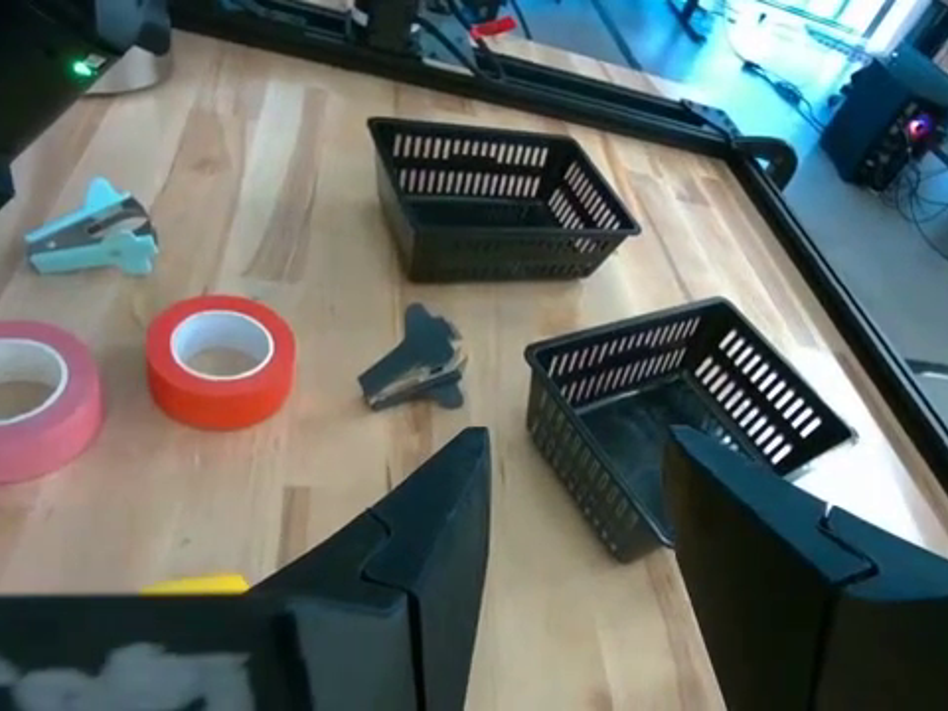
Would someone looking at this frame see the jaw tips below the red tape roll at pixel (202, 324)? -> Yes.
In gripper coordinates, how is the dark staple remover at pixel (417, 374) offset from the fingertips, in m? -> Shift 0.064 metres left, 0.062 metres down and 0.192 metres forward.
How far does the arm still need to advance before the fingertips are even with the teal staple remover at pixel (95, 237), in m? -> It's 0.215 metres.
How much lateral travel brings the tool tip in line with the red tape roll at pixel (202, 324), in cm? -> Looks like 16.1 centimetres left.
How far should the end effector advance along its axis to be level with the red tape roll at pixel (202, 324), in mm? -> 185 millimetres in the pointing direction.
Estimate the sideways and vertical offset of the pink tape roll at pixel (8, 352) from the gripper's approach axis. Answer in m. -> Aligning the claw with the pink tape roll at pixel (8, 352) in the end effector's frame takes 0.218 metres left and 0.033 metres down.
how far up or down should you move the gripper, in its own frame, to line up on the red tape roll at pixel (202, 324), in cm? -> The TCP, moving up or down in the gripper's own frame to center on the red tape roll at pixel (202, 324), needs to go 3.5 centimetres down.
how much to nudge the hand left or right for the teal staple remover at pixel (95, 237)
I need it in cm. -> 22.2 centimetres left or so.
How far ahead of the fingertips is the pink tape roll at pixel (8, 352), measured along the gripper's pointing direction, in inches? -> Looks like 5.6 inches.
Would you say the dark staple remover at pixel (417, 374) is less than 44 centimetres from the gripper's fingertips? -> yes
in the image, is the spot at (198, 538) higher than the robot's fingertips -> No.
